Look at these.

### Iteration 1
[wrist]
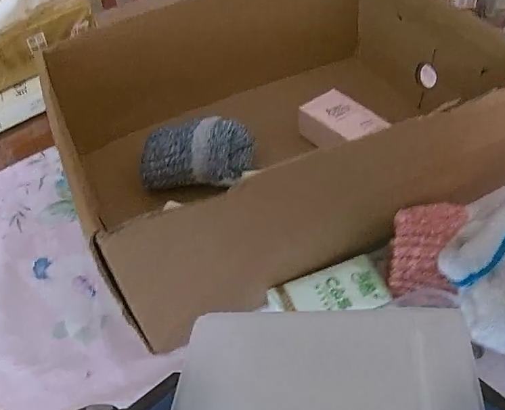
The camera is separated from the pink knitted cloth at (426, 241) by 27.2 centimetres.

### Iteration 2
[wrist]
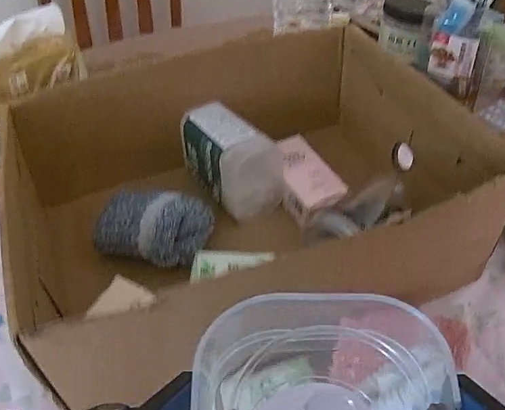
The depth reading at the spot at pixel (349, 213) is 32.0 centimetres.
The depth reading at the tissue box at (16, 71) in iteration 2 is 46.0 centimetres.
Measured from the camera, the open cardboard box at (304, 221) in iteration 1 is 25.4 centimetres away.
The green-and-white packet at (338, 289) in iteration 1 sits 27.6 centimetres from the camera.
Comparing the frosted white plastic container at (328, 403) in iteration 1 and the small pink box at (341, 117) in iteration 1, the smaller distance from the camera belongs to the frosted white plastic container.
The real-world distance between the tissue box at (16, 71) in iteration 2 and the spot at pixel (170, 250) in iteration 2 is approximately 28.0 centimetres.
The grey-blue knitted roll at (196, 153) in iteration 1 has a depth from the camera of 34.3 centimetres.
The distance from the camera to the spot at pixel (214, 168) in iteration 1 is 34.4 centimetres.
